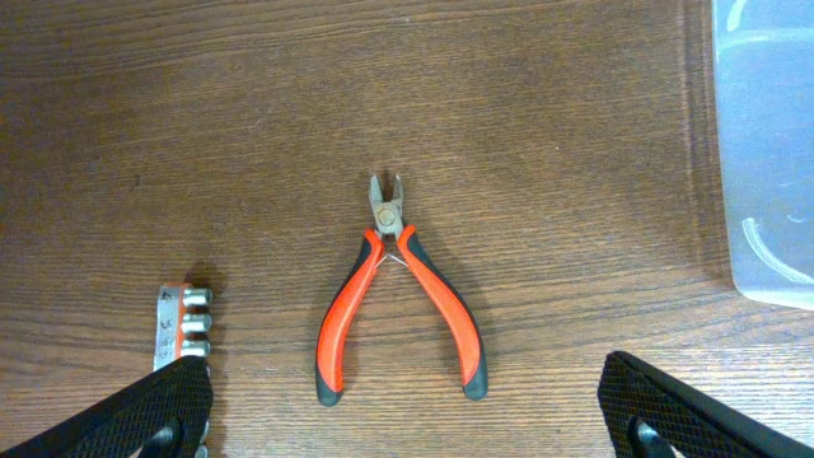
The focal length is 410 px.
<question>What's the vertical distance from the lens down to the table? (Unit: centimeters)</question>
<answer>approx. 19.7 centimeters</answer>
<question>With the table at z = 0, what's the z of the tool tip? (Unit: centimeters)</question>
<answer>approx. 9.9 centimeters</answer>
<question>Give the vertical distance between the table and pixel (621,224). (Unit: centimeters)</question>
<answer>approx. 0.0 centimeters</answer>
